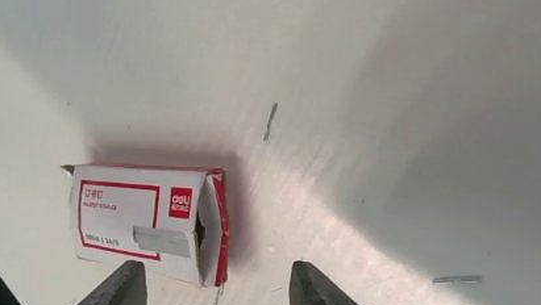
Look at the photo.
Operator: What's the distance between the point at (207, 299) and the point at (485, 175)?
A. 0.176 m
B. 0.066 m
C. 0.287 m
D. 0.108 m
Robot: D. 0.108 m
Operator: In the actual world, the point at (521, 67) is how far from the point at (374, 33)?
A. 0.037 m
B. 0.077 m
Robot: A. 0.037 m
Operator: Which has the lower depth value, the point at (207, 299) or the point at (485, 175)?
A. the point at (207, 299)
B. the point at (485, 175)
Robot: B. the point at (485, 175)
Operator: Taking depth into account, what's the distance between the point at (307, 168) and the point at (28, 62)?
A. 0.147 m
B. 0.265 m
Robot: A. 0.147 m
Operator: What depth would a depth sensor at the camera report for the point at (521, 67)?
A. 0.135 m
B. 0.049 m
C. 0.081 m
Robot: A. 0.135 m
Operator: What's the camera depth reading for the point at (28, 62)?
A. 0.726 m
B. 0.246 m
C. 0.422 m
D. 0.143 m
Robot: B. 0.246 m
